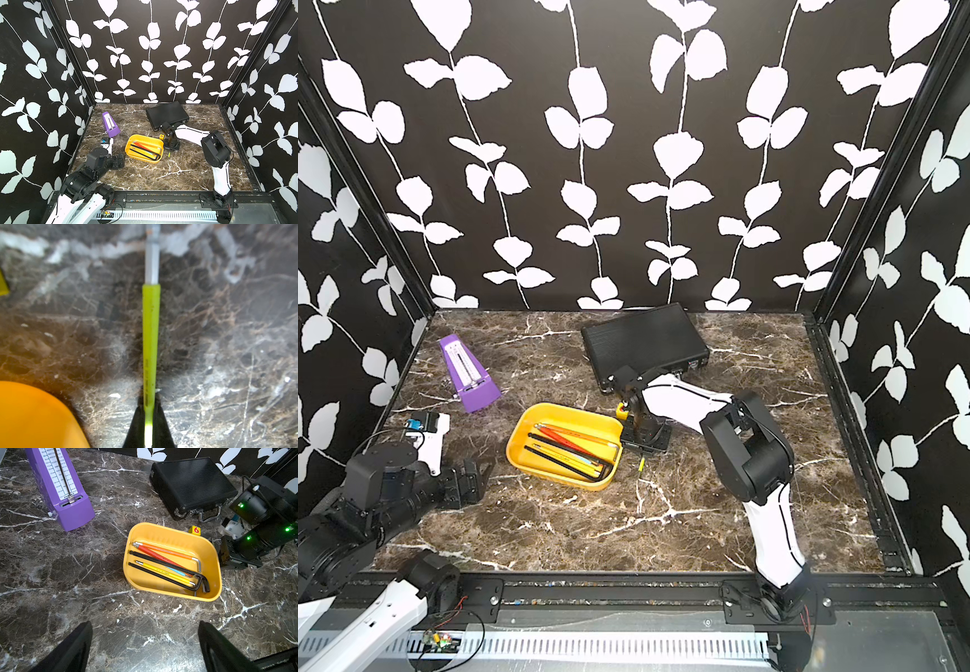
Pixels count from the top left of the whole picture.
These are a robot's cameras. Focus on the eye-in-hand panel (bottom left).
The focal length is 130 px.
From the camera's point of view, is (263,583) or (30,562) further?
(263,583)

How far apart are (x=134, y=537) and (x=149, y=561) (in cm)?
7.5

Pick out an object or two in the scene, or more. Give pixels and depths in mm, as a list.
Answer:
- small yellow cube (195, 530): 399 mm

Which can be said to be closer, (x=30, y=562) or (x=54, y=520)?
(x=30, y=562)

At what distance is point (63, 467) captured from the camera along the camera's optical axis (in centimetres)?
23.9

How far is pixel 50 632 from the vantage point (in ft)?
0.805

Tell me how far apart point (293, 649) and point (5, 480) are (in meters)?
0.915

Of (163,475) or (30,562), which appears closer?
(30,562)

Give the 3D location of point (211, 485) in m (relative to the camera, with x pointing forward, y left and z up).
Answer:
(0.453, -0.230, 0.252)

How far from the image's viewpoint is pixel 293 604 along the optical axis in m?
0.421

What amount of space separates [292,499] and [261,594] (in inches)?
11.82

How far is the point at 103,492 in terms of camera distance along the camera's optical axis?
0.402m

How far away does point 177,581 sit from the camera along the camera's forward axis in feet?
1.136

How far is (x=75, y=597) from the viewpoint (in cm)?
27.7

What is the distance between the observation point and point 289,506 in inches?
8.11

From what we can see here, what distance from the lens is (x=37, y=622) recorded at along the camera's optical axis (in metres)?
0.246

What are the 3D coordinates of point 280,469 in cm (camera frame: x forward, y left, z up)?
(63.2, -66.9, 42.9)

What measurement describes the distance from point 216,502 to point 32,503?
1.882 feet
